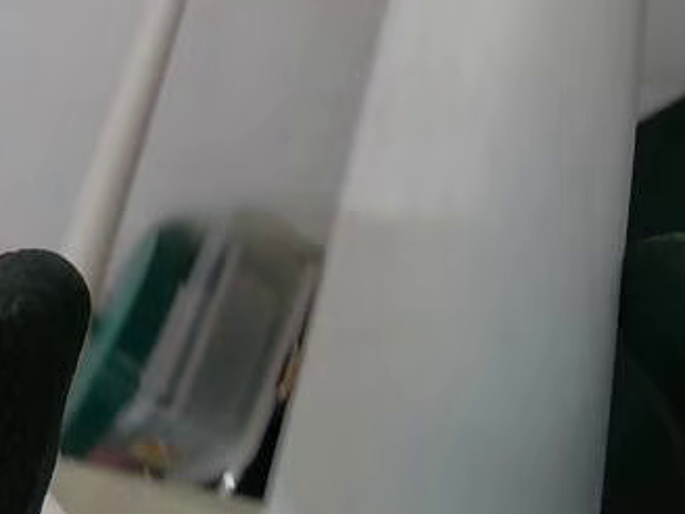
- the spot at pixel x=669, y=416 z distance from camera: 8.8 centimeters
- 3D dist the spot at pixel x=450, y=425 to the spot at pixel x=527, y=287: 1.6 centimeters
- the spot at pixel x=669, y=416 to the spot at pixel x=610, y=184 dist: 2.7 centimeters
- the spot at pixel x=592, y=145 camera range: 9.8 centimeters
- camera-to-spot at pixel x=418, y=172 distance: 9.6 centimeters
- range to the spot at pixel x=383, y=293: 9.4 centimeters
